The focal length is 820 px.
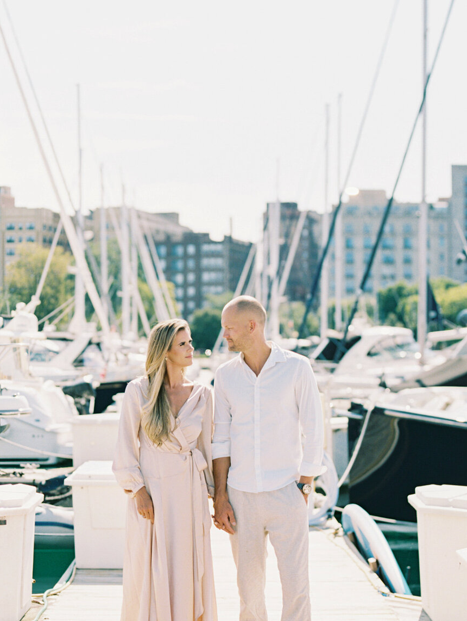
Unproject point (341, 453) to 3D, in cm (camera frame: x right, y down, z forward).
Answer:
(195, 258, 1482)

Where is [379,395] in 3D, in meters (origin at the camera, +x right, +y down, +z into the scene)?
(2.51, 1.47, 14.18)

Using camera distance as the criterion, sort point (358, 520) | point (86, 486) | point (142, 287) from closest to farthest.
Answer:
point (86, 486) < point (358, 520) < point (142, 287)

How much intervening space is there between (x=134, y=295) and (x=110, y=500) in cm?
3373

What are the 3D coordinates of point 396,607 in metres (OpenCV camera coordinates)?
(1.09, 1.98, 5.46)

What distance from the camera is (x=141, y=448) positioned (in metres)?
3.87

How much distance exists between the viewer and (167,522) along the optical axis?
12.5ft

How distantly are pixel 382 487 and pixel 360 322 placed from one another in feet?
113

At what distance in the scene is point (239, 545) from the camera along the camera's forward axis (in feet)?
12.8

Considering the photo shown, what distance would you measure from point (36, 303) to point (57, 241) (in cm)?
734

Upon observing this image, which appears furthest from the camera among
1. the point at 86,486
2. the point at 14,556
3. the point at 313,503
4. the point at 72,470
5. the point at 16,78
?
the point at 16,78

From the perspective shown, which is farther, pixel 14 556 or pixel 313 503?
pixel 313 503

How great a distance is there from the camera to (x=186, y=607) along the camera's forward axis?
12.3ft

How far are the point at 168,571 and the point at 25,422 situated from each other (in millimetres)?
9915

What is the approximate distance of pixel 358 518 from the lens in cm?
756

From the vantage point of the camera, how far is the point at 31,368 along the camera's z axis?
68.5 feet

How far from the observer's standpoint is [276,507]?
3824 mm

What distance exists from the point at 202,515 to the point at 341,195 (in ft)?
69.4

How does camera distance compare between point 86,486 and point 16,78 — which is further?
point 16,78

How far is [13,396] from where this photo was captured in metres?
8.62

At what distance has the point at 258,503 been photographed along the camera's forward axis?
3838mm

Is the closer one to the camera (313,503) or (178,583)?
(178,583)

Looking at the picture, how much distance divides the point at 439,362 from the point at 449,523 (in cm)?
1866
